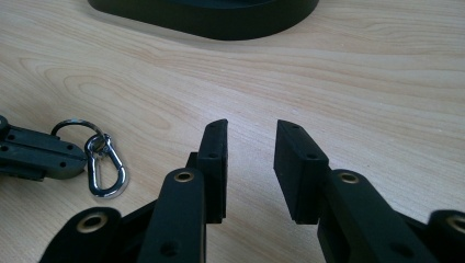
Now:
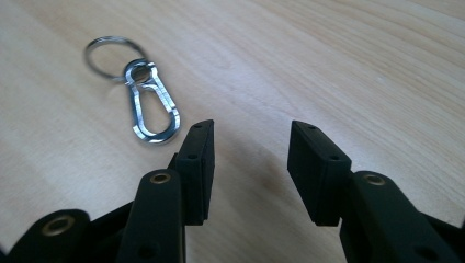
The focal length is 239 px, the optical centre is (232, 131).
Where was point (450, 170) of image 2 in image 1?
[368, 175]
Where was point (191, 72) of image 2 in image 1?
[140, 136]
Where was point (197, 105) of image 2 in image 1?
[144, 161]
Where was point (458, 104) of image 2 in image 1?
[367, 117]
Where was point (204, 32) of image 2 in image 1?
[151, 105]
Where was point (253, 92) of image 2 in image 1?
[189, 142]
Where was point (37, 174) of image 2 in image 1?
[11, 242]
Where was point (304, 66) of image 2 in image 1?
[230, 113]
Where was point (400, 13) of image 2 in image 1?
[306, 58]
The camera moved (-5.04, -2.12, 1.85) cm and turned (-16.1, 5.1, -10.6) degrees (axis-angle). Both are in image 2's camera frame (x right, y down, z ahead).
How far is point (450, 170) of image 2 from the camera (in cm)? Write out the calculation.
Same point in image 1: (368, 175)
Lens distortion: small
Corrected for the turn = (368, 175) rotated by (16.1, -5.1, 10.6) degrees = (335, 128)
Disparity in x = 335 - 450 = -115 px
Pixels from centre = 335 - 232 = 103 px
Depth = (focal length * move right - pixels from centre * move ahead) / disparity = (239 * (-5.04) - 103 * 1.85) / (-115) = (-1204.56 - 190.55) / (-115) = -1395.11 / (-115) = 12.1 cm
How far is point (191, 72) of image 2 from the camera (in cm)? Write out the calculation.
Same point in image 1: (140, 136)
Lens distortion: small
Corrected for the turn = (140, 136) rotated by (16.1, -5.1, 10.6) degrees = (117, 46)
Disparity in x = 117 - 191 = -74 px
Pixels from centre = 117 - 232 = -115 px
Depth = (focal length * move right - pixels from centre * move ahead) / disparity = (239 * (-5.04) - (-115) * 1.85) / (-74) = (-1204.56 - (-212.75)) / (-74) = -991.81 / (-74) = 13.4 cm
